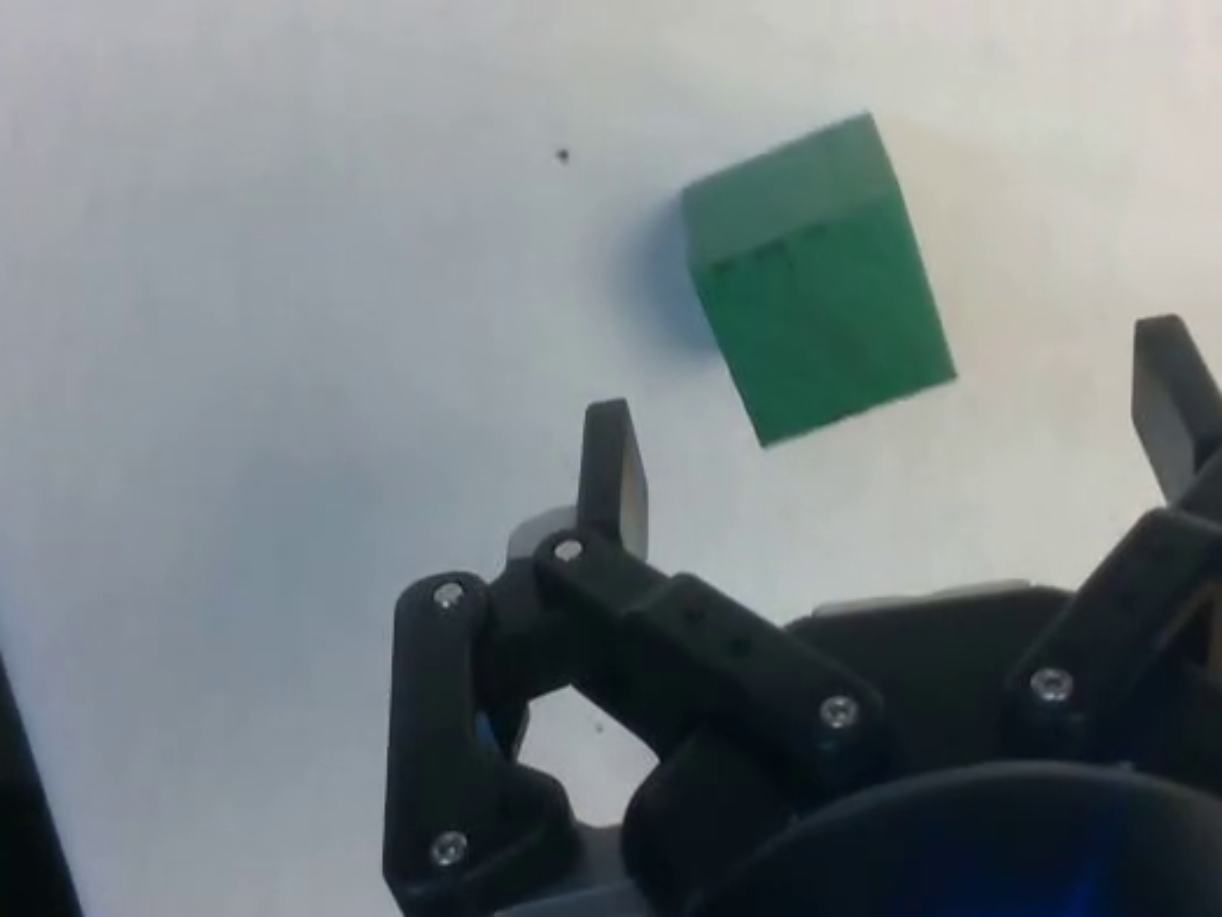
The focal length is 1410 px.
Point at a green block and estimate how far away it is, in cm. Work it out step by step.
Location: (824, 278)
Endpoints: (708, 319), (916, 243)
Size in pixels = √((916 - 708)² + (319 - 243)²) = 221 px
Physical size ≈ 4.6 cm
Distance from the camera = focal length × physical size / size in pixels = 1410 × 4.6 / 221 = 29.3 cm
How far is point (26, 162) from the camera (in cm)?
34.4
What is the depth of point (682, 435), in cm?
39.3
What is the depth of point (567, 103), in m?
0.340
